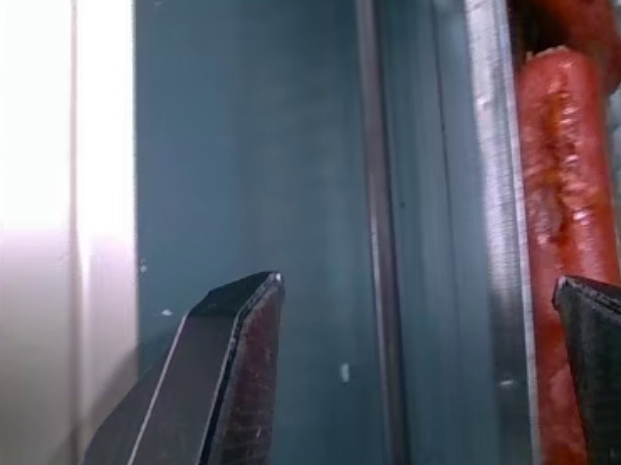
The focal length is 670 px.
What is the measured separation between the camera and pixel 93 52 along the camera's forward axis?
0.11 metres

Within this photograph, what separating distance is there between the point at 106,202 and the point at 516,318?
63 millimetres

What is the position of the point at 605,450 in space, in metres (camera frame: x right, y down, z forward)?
(0.037, 0.027, 0.081)

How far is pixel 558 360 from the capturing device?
0.10m

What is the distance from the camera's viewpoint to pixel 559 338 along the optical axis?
10.6 cm

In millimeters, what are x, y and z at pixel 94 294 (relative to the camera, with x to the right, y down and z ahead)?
(-30, 9, 93)

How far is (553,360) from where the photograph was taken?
105mm

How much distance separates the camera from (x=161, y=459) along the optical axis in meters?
0.06

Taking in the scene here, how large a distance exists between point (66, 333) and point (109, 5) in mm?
56

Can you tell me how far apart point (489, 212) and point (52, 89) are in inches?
2.70

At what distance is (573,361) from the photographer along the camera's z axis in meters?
0.10

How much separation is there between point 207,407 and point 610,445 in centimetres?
5.0

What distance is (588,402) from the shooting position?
0.09m

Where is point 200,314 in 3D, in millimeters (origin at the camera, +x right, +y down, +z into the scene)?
(-15, 11, 92)

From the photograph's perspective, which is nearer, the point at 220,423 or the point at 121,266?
the point at 220,423

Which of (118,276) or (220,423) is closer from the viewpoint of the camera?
(220,423)

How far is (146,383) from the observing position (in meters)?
0.08

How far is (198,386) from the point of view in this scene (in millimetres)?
72

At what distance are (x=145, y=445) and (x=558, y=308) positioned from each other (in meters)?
0.07

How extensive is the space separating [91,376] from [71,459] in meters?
0.01
